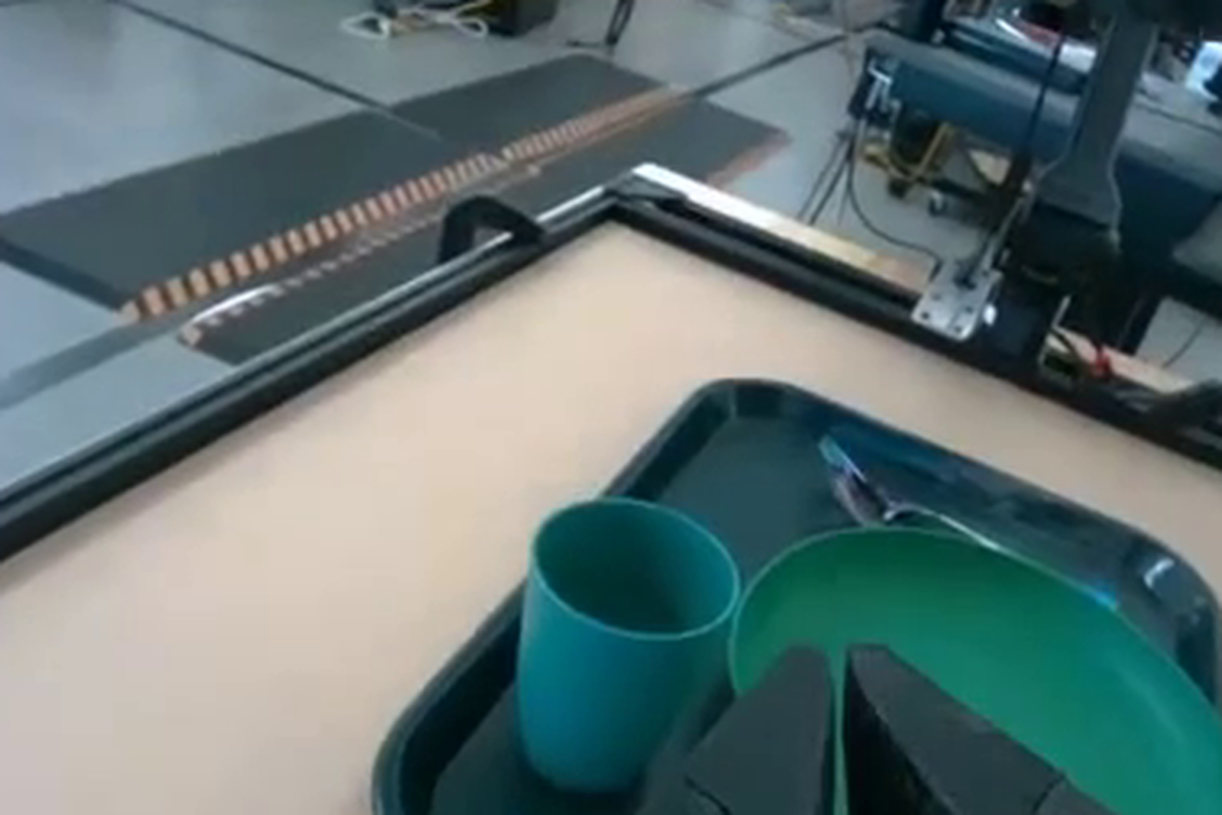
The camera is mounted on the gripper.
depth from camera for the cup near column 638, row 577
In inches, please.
16.9 in
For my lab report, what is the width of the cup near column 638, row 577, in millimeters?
76 mm
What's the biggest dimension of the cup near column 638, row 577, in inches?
4.7 in
